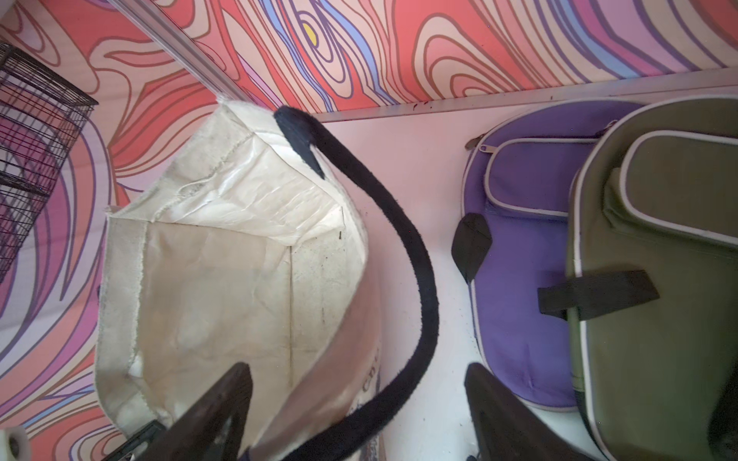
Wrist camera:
L/R of the purple case located at (519, 259) w.r.t. gripper: right
the olive case located at (659, 298) sideways distance from gripper: right: 22.4 cm
approach-axis distance from fingertips to the purple case located at (519, 259): 15.6 cm
tool tip to the olive case located at (659, 298) along axis: 9.0 cm
